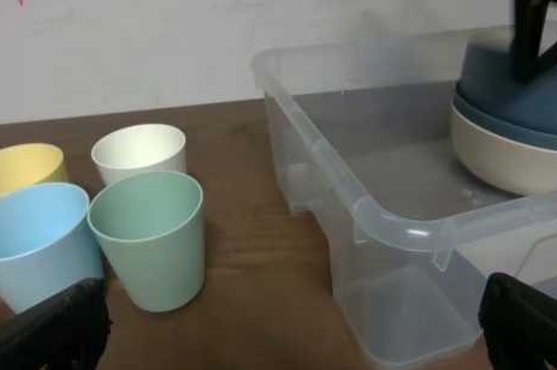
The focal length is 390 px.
To reach the white cup seen at column 143, row 149, the yellow cup seen at column 23, row 165 would have to move horizontally in the image, toward the right.
The pale green cup seen at column 146, row 216 and the light blue cup seen at column 47, row 260 differ in distance from the gripper's fingertips, and the closer object is the light blue cup.
In the image, the pale green cup seen at column 146, row 216 is, relative to the container seen at column 426, row 230, on the left.
